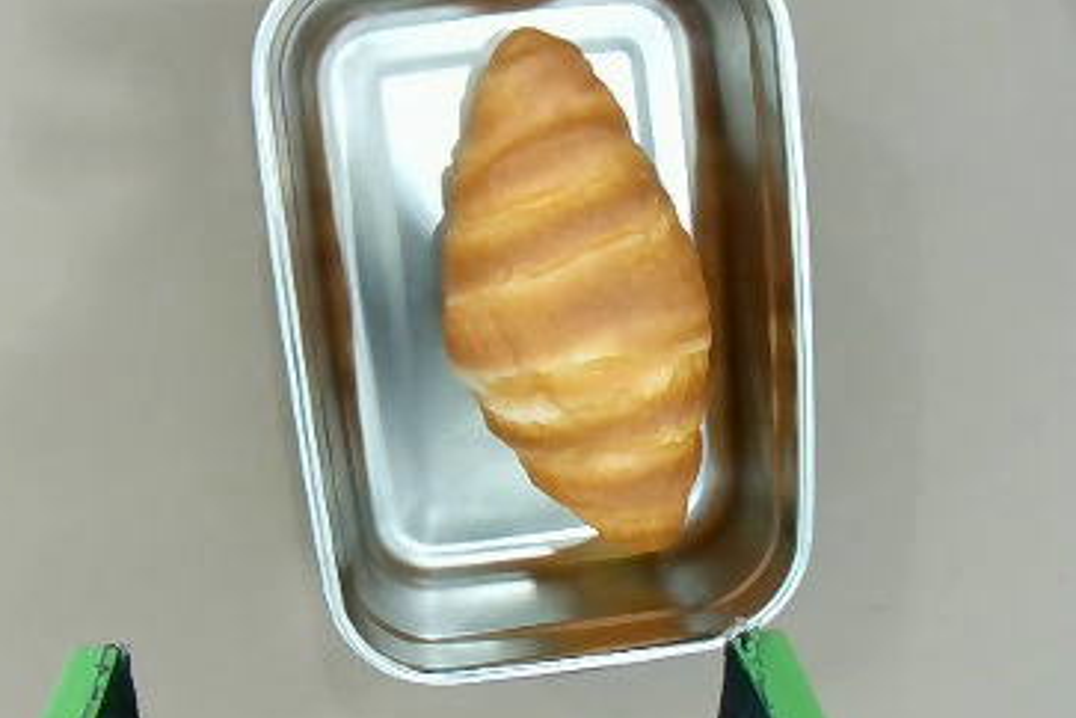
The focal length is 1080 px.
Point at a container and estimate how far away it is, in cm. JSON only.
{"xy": [463, 574], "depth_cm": 32.4}
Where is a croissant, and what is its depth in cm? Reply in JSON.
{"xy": [576, 321], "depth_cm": 25.8}
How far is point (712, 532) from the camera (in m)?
0.310
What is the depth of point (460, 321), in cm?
27.3
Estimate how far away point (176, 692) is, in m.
0.338
